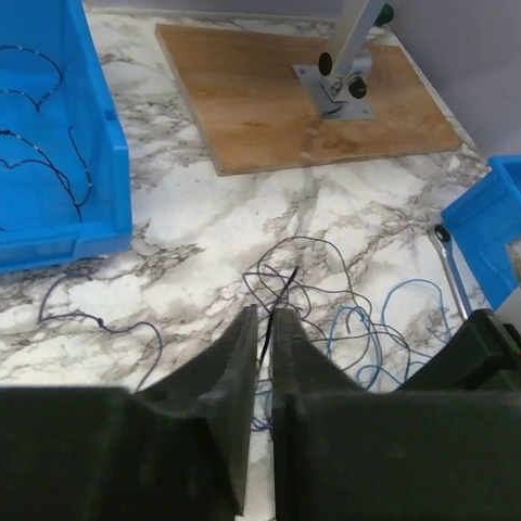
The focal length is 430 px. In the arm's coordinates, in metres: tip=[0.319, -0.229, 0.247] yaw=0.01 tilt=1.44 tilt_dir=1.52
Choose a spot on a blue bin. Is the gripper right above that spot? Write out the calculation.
Blue bin: at (8, 205)
Where the gripper would land: (154, 433)
Error right in the picture ≈ -0.149 m
Error up in the picture ≈ 0.166 m
Picture right, in the arm's axes = (cos(yaw), sin(yaw)) = (cos(0.01), sin(0.01)) = (1.000, 0.010)
Picture up, in the arm's axes = (-sin(yaw), cos(yaw)) = (-0.010, 1.000)
Move = error right × picture right + error up × picture up = -0.149 × (1.000, 0.010) + 0.166 × (-0.010, 1.000) = (-0.151, 0.165) m
Target = tip + move = (0.319, -0.229) + (-0.151, 0.165) = (0.168, -0.064) m
Length of the move = √((-0.151)² + 0.165²) = 0.224 m
Lined up (within 0.02 m)? 0.224 ≥ 0.02, so no
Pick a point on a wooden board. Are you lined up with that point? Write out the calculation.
Wooden board: at (254, 113)
Where the gripper would land: (154, 433)
Error right in the picture ≈ 0.056 m
Error up in the picture ≈ 0.364 m
Picture right, in the arm's axes = (cos(yaw), sin(yaw)) = (cos(0.01), sin(0.01)) = (1.000, 0.010)
Picture up, in the arm's axes = (-sin(yaw), cos(yaw)) = (-0.010, 1.000)
Move = error right × picture right + error up × picture up = 0.056 × (1.000, 0.010) + 0.364 × (-0.010, 1.000) = (0.052, 0.365) m
Target = tip + move = (0.319, -0.229) + (0.052, 0.365) = (0.371, 0.136) m
Length of the move = √(0.052² + 0.365²) = 0.369 m
Lined up (within 0.02 m)? 0.369 ≥ 0.02, so no
